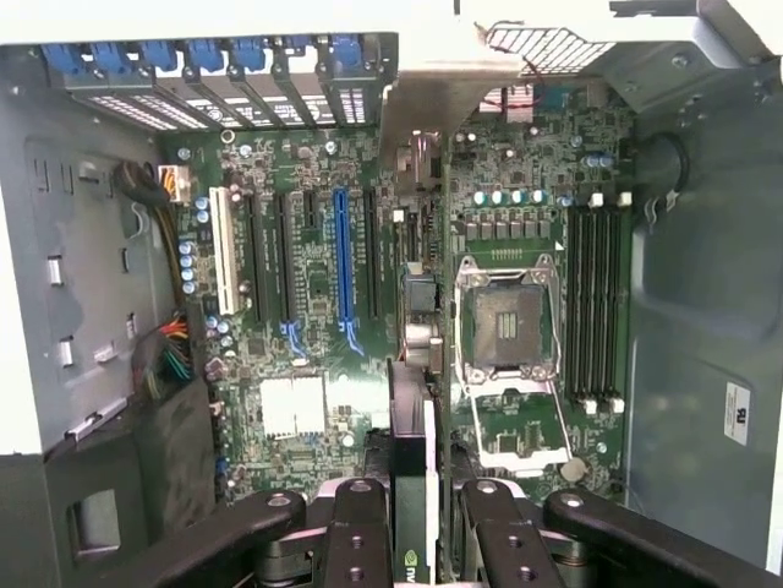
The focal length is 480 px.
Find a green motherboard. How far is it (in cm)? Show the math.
Pixel: (306, 327)
Edge pixels: (207, 334), (627, 289)
Size in the image = sqrt((627 - 207)^2 + (334 - 289)^2) = 422 px
True size ≈ 30.3 cm
Depth = focal length * true size / size in the image = 480 * 30.3 / 422 = 34.5 cm
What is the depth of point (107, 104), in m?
0.244
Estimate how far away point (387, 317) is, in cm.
34.6
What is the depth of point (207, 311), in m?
0.340
